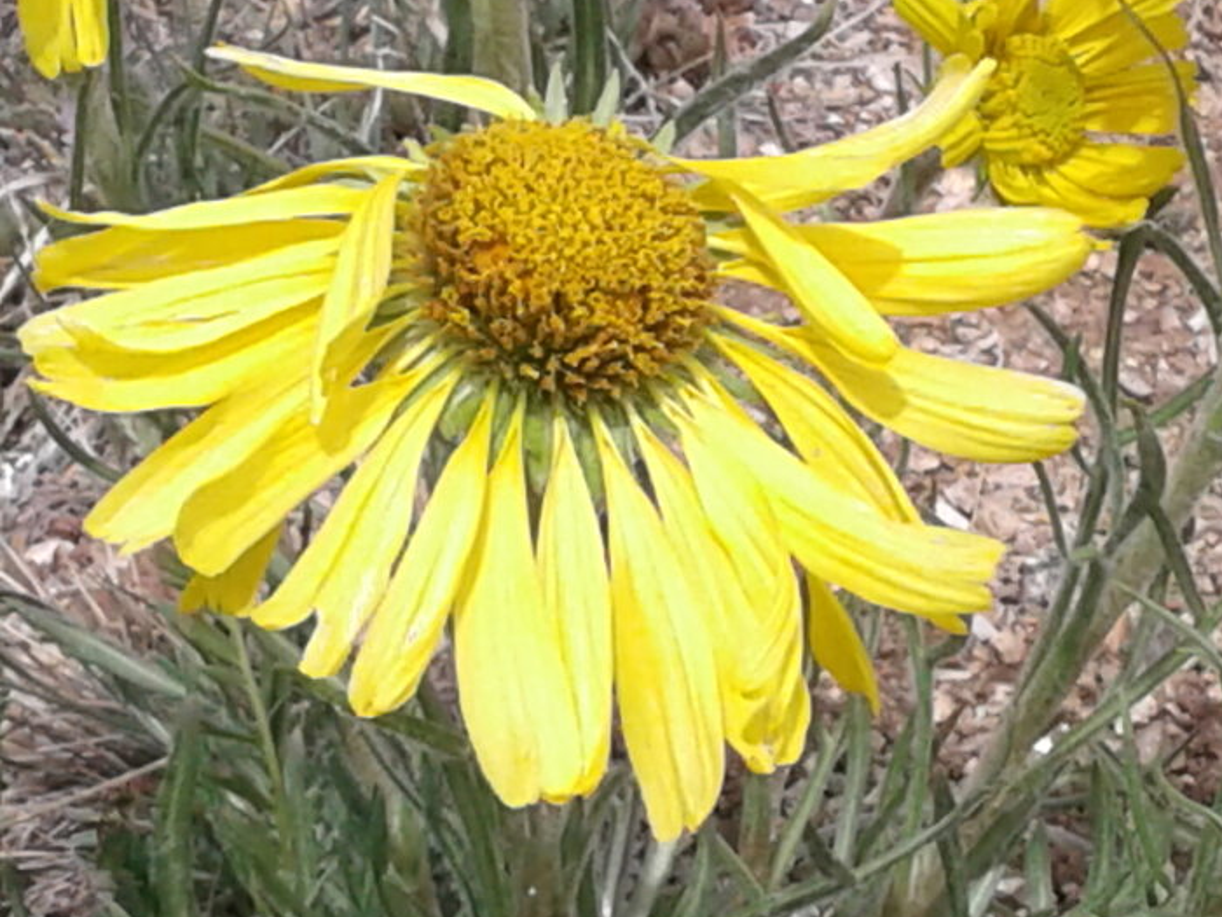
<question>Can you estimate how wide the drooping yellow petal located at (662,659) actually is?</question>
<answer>7 millimetres</answer>
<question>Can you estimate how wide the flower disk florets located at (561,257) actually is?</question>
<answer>20 millimetres</answer>
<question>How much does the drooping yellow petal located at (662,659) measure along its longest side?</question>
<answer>28 millimetres</answer>
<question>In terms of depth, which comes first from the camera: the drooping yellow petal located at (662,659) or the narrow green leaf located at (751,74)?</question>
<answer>The drooping yellow petal</answer>
